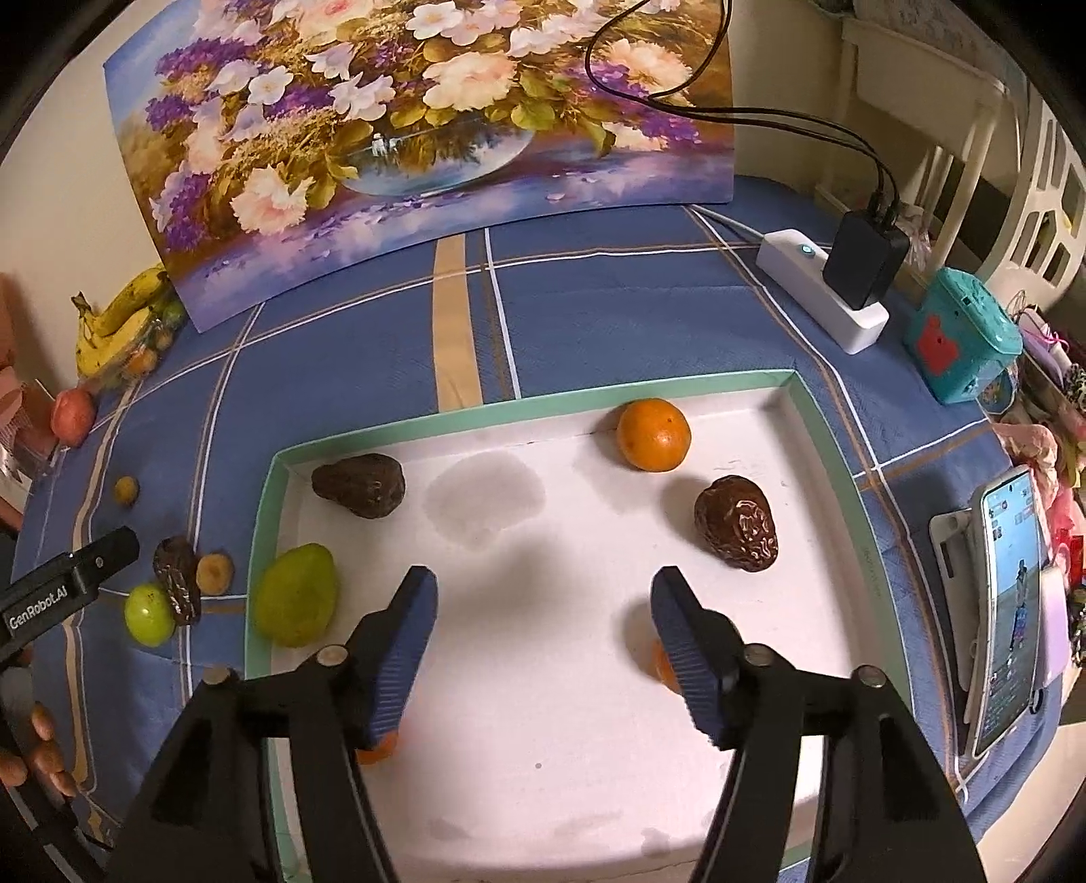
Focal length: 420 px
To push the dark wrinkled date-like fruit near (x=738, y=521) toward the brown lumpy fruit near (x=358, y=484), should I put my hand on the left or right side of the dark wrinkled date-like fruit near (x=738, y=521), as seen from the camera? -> right
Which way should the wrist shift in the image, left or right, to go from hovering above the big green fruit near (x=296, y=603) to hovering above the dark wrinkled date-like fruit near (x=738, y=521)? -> right
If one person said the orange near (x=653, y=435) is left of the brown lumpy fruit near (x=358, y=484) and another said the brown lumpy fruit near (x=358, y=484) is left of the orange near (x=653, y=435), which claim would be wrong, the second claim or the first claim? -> the first claim
